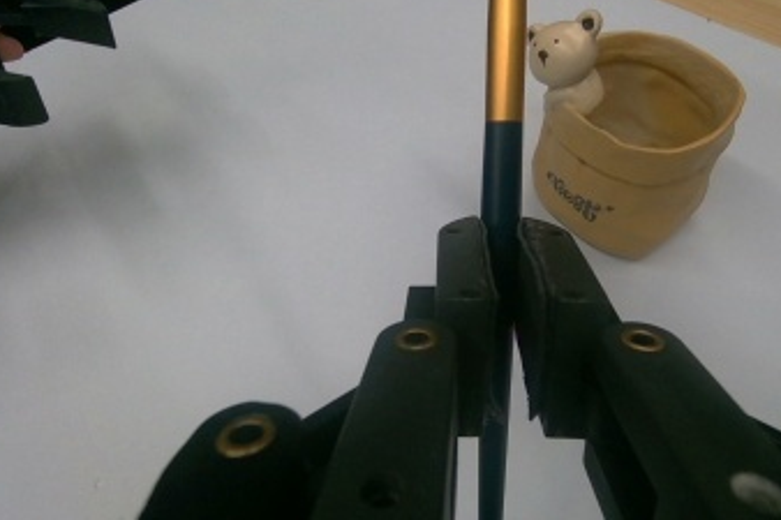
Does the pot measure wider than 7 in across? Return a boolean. False
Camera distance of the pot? About 7.4 in.
